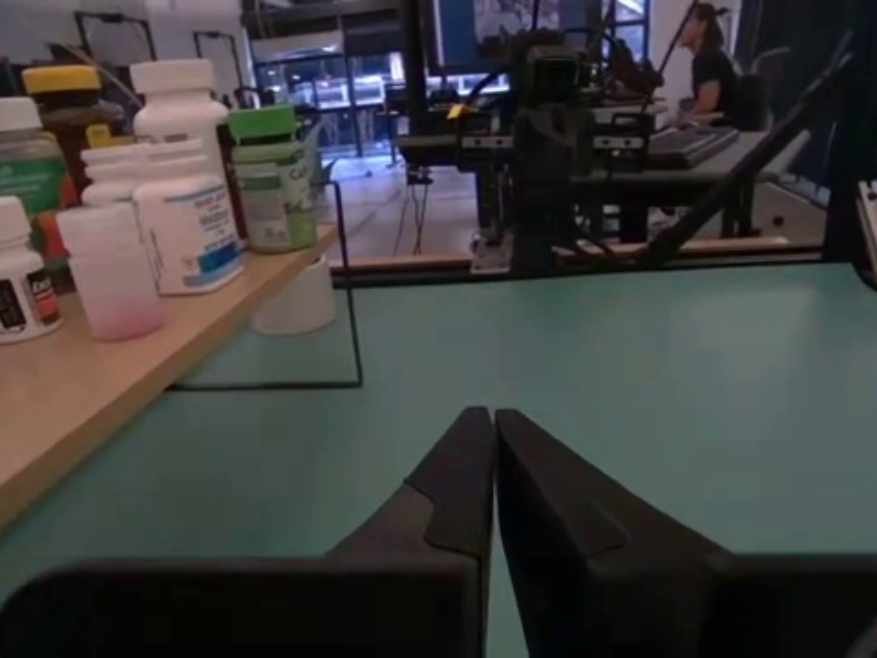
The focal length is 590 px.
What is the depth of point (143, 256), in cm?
28.3
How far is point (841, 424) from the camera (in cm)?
40.1
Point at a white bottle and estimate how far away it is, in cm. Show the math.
Pixel: (181, 198)
Endpoints: (171, 159), (202, 290)
Apparent size = √((202 - 171)² + (290 - 159)²) = 135 px
Physical size ≈ 7.3 cm
Depth = focal length · physical size / apparent size = 590 · 7.3 / 135 = 31.9 cm
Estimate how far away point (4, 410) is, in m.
0.22
